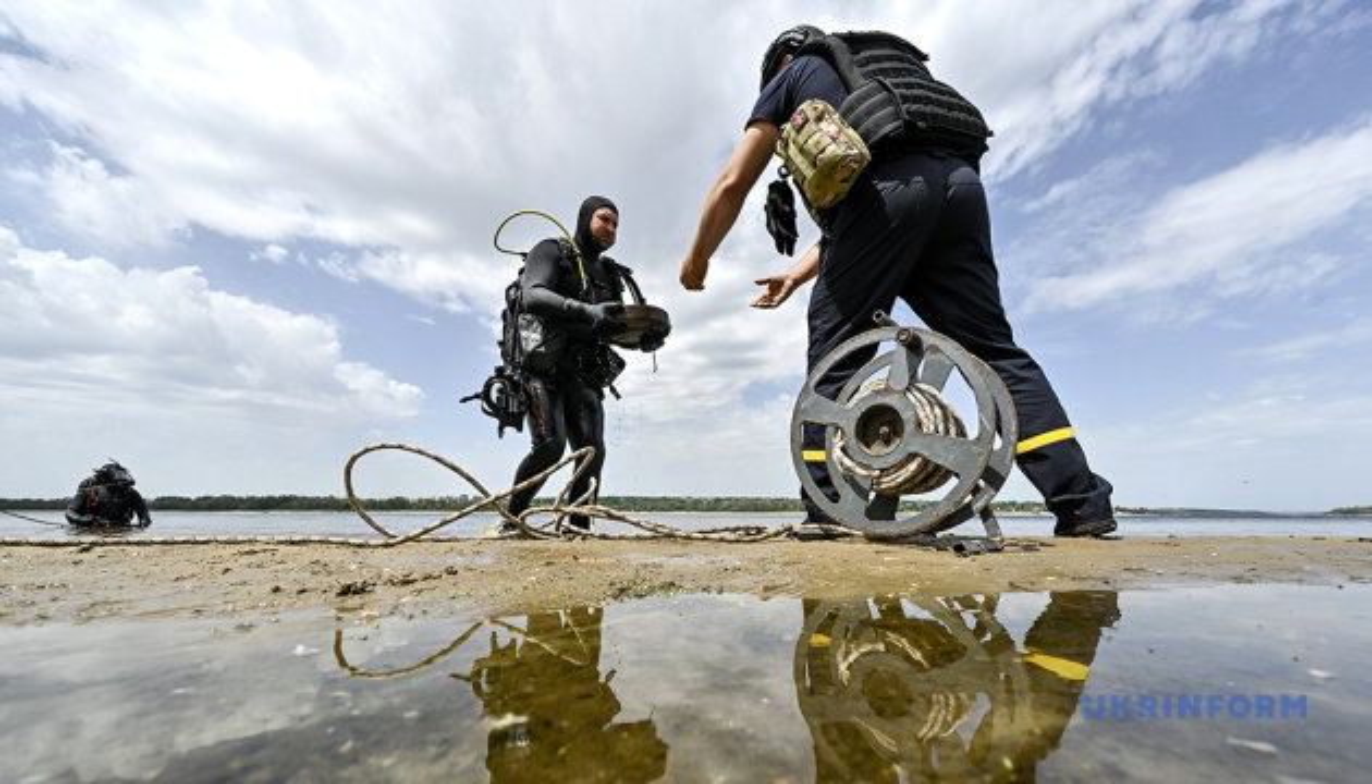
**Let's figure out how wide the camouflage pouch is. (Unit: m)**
That'd be about 0.19 m.

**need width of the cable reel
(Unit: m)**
About 0.47 m across.

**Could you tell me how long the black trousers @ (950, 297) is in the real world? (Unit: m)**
Estimated 0.98 m.

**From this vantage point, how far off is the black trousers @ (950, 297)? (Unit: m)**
Around 1.73 m.

